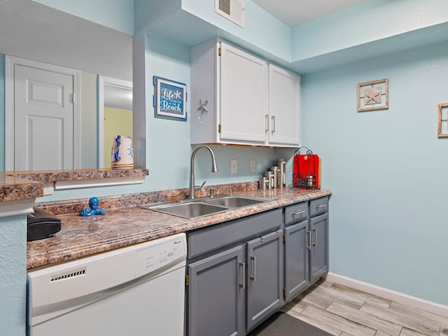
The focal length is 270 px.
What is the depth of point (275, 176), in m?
2.803
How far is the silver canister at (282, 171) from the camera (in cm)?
283.4
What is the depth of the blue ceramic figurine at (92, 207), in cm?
147.6
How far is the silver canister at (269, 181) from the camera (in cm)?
272.5
